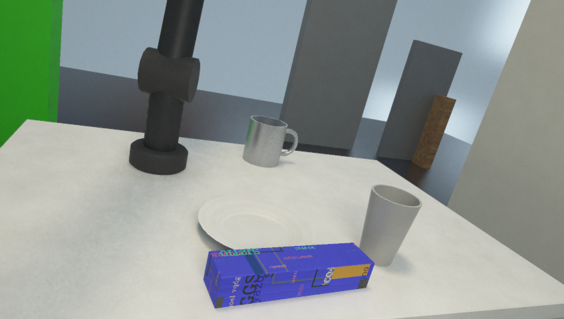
[request] Which one is closer up, the mug seen at (267,141) or the cup seen at (387,222)? Reply in plain English.
[reply] That would be the cup.
[request] Need the closer of the box seen at (284,272) and the spot at (386,187) to the camera. Reply in plain English.
[reply] Closer: the box seen at (284,272)
[request] Range to the spot at (404,301)? Reply in plain English.
[reply] Looks like 0.448 meters.
[request] Does the spot at (35,115) sit beyond the 0.6 meters mark from the camera?
[reply] yes
[request] How far away does the spot at (141,62) sit from the point where this was shot? Reply in plain English.
[reply] Looks like 0.575 meters.
[request] From the camera's point of view, is the spot at (358,268) or the spot at (363,250) farther away? Reply in plain English.
[reply] Farther: the spot at (363,250)
[request] Compute the depth of the spot at (264,201) in camera coordinates. Reply in plain English.
[reply] Close to 0.583 meters.
[request] how far away is the box seen at (284,272) from the spot at (141,62)
Reply in plain English.
[reply] I'd say 0.391 meters.
